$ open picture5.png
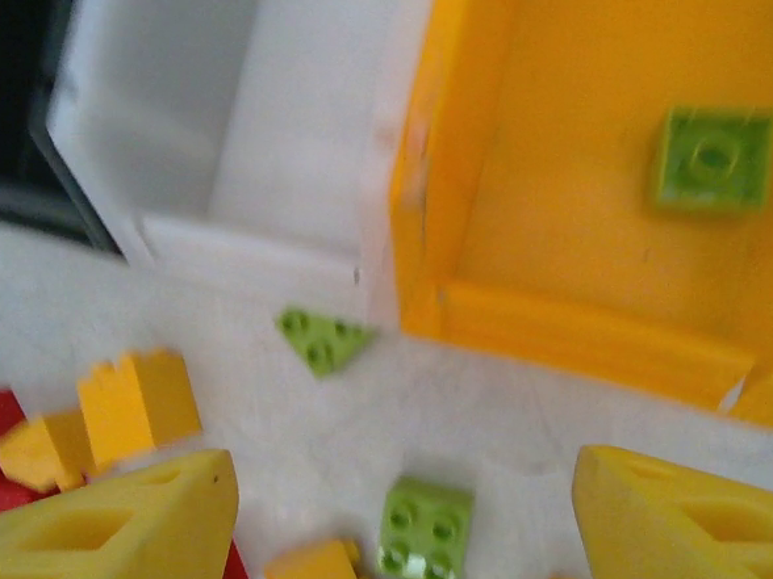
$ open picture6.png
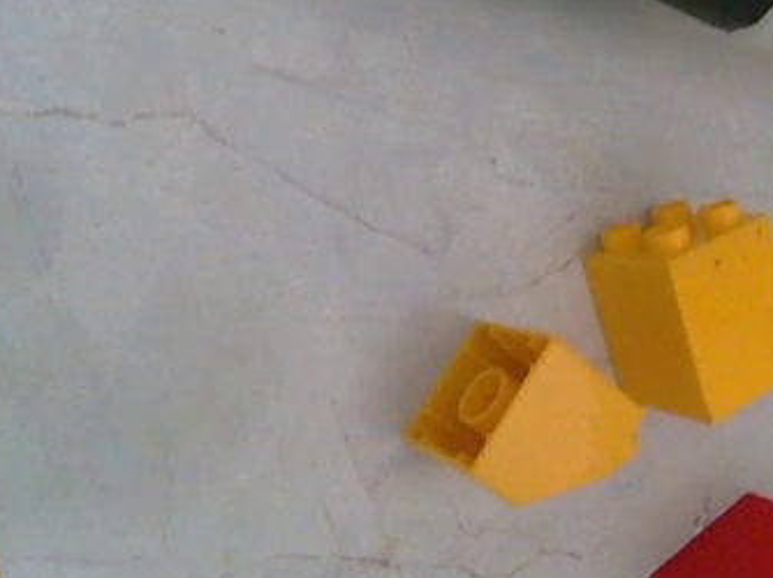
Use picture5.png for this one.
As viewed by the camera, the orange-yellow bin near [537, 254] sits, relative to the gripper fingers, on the right.
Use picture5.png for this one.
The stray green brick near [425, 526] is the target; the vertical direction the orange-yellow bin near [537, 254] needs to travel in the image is down.
